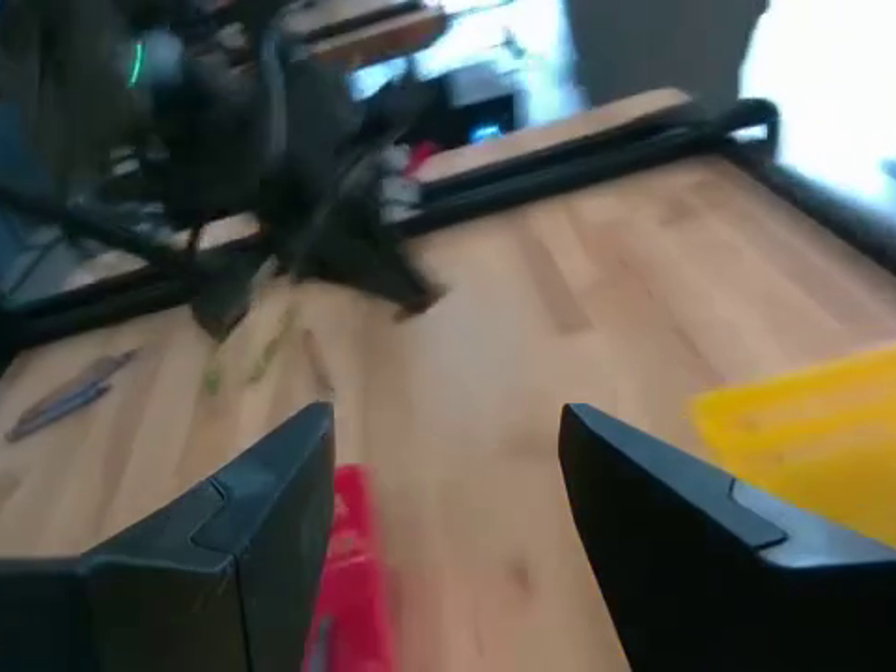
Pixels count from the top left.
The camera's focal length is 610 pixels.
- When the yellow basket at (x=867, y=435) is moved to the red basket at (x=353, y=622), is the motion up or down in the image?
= down
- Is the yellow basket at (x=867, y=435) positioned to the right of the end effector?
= yep
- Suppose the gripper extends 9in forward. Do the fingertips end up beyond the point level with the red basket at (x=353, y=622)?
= yep
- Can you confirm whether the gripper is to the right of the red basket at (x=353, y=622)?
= yep
